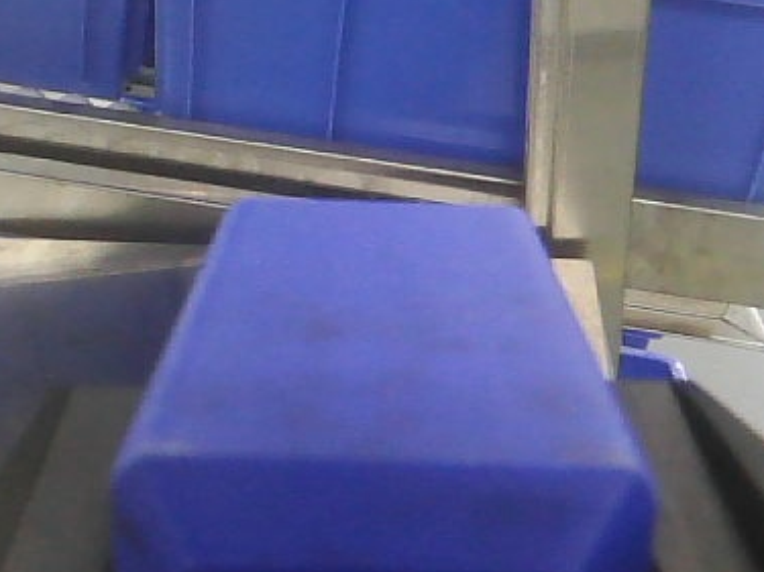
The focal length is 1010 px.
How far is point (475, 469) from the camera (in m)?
0.076
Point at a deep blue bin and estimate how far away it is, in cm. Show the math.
Pixel: (382, 481)
Edges: (123, 449), (638, 449)
Size in the image = 638 - 123 = 515 px
True size ≈ 3.9 cm
Distance from the camera = focal length × true size / size in the image = 1010 × 3.9 / 515 = 7.6 cm
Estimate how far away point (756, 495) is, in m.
0.089
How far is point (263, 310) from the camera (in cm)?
9.8
